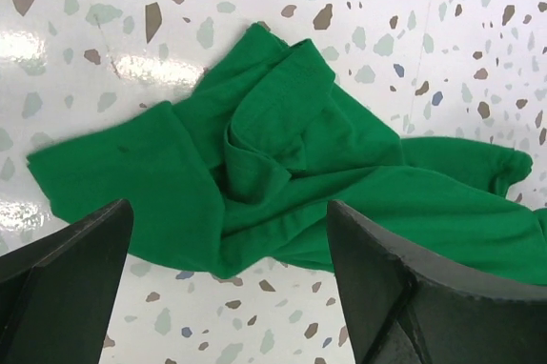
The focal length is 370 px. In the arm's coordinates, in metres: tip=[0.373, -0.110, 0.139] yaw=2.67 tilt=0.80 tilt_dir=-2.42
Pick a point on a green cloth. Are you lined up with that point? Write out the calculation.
Green cloth: at (228, 172)
Going straight down, the gripper lands at: (173, 163)
Offset right in the image: about 0.038 m
Offset up in the image: about -0.008 m
Image right, in the arm's axes = (cos(yaw), sin(yaw)) = (cos(2.67), sin(2.67)) = (-0.891, 0.454)
Image up, in the arm's axes = (-sin(yaw), cos(yaw)) = (-0.454, -0.891)
Move = offset right * image right + offset up * image up = 0.038 * (-0.891, 0.454) + (-0.008) * (-0.454, -0.891) = (-0.030, 0.024) m
Goal = tip + move = (0.373, -0.110) + (-0.030, 0.024) = (0.343, -0.086) m
Distance to move = sqrt((-0.030)^2 + 0.024^2) = 0.038 m
Lined up (within 0.02 m)? 0.038 >= 0.02, so no
